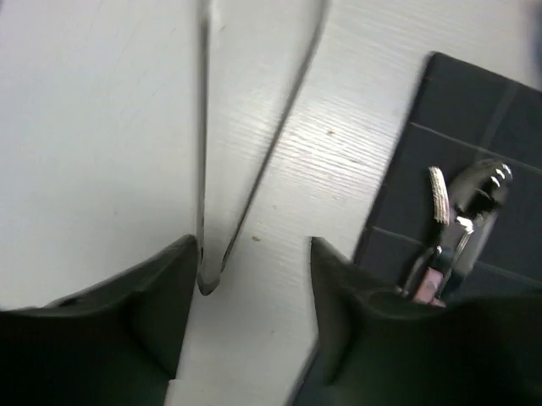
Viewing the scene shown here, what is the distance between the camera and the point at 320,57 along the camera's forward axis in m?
0.267

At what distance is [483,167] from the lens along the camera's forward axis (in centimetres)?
25.9

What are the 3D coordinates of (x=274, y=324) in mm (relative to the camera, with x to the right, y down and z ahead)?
(9, 98, 276)

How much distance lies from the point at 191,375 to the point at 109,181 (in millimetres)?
175

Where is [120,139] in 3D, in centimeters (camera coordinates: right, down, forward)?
(-11.6, -5.4, 26.7)

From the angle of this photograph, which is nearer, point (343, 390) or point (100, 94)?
point (343, 390)

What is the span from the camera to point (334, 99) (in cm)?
26.9

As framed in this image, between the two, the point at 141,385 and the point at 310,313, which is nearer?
the point at 141,385

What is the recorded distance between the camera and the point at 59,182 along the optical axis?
26.8cm

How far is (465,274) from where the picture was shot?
272 millimetres

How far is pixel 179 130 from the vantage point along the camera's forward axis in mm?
268

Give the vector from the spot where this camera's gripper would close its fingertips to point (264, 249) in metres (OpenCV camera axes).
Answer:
(0.005, 0.019, 0.124)

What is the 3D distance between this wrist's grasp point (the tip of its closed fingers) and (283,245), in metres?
0.127

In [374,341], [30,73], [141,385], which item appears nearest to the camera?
[374,341]

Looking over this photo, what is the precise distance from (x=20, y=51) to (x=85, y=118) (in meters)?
0.072

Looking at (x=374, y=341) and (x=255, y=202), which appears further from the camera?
(x=255, y=202)

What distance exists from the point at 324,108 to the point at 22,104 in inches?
9.54

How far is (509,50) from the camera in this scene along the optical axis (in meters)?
0.269

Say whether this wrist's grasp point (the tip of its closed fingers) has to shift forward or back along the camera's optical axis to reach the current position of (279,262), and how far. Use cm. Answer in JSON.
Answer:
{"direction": "forward", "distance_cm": 12.4}

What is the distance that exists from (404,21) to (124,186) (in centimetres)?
26.3

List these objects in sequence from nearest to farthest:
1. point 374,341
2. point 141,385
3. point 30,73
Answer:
point 374,341
point 141,385
point 30,73

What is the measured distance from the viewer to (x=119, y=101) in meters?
0.265

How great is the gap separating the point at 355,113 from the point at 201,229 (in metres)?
0.156

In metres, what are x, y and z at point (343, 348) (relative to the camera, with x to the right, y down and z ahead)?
(0.020, 0.036, 0.083)

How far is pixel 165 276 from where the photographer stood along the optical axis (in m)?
0.102

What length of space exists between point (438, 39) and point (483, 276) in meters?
0.200

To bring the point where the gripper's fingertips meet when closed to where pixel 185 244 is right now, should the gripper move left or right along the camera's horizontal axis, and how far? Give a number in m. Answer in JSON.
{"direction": "left", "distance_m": 0.027}
